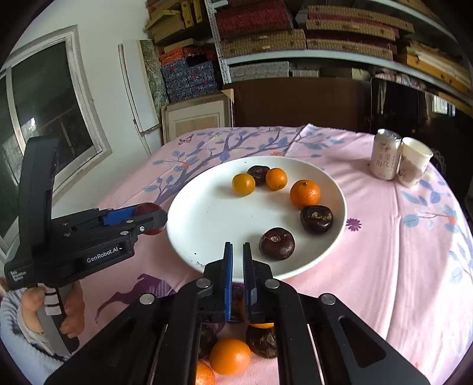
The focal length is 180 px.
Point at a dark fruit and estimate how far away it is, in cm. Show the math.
Pixel: (276, 242)
Endpoints: (261, 237), (294, 249)
Size in the image = √((294 - 261)² + (249 - 237)²) = 35 px
Physical size ≈ 4.0 cm
Distance from the camera = focal length × physical size / size in the image = 180 × 4.0 / 35 = 20.6 cm
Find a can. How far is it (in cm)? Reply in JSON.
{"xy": [386, 144], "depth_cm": 23.9}
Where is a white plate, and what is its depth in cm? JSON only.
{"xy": [207, 215], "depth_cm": 28.4}
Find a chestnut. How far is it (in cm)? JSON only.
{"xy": [257, 171], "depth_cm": 32.0}
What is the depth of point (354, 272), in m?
0.172
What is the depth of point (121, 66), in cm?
86.7
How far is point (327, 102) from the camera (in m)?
0.837
